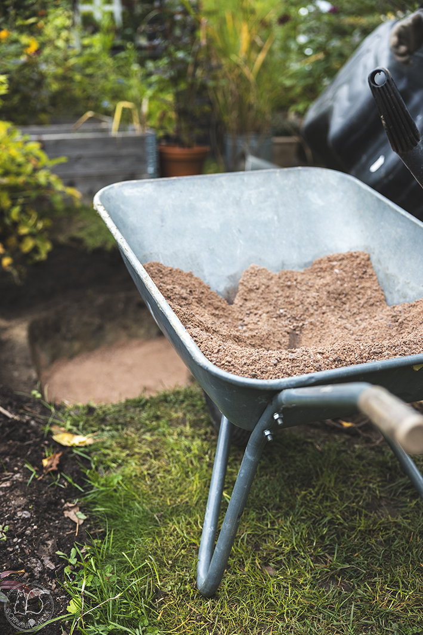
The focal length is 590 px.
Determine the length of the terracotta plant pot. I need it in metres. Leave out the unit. 0.22
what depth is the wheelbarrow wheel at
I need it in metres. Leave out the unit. 1.59
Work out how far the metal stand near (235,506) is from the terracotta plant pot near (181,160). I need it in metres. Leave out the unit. 1.99
